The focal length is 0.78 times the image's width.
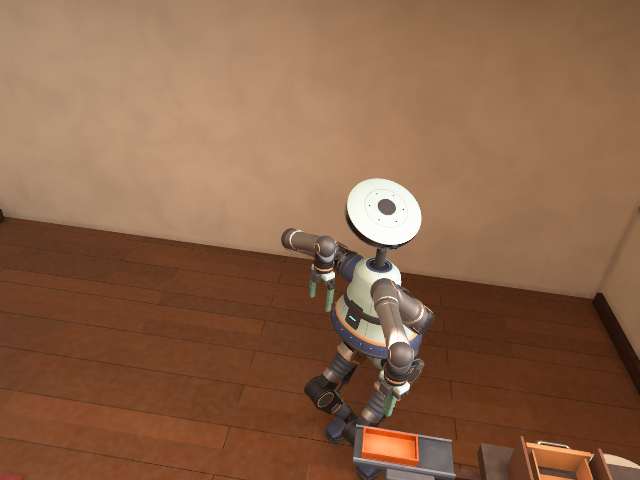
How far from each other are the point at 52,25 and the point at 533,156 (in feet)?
10.760

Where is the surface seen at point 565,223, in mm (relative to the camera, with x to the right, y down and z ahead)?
(1737, -117, 3539)

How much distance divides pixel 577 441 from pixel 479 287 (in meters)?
1.350

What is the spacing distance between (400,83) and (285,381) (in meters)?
1.974

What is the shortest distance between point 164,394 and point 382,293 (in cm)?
180.3

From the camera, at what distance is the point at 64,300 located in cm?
336.5

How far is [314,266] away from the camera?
164.9 centimetres

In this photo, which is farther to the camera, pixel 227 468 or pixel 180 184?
pixel 180 184

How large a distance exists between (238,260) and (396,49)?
75.56 inches

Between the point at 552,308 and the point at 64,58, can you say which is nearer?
the point at 64,58

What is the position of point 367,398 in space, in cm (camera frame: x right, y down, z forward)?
(27.2, 90.9, 286.9)

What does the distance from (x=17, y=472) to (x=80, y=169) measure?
2246 millimetres

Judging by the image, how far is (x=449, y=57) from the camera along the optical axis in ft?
10.038

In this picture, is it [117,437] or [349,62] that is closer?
[117,437]

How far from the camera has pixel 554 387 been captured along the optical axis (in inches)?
120.09

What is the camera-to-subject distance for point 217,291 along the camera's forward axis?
356.9 centimetres

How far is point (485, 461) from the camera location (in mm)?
1535

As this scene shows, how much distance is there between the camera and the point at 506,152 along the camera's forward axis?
332.5cm

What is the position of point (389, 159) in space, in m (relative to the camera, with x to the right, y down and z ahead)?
(0.481, -0.557, 3.460)

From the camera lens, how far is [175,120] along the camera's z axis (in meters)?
3.516

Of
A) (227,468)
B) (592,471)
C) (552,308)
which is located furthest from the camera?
(552,308)

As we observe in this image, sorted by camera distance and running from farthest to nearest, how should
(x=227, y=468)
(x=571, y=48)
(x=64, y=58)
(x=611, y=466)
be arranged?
(x=64, y=58)
(x=571, y=48)
(x=227, y=468)
(x=611, y=466)

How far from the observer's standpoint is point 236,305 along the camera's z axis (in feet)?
11.344
